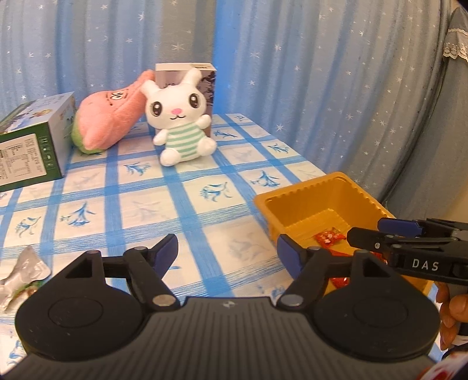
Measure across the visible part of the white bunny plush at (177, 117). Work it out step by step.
True span ≈ 11.1 cm
Edge pixels: (150, 125), (205, 110)
Span in the image = sqrt((205 - 150)^2 + (125 - 110)^2) = 57 px
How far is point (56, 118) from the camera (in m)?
0.330
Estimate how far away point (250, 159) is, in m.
0.489
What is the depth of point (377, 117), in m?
0.883
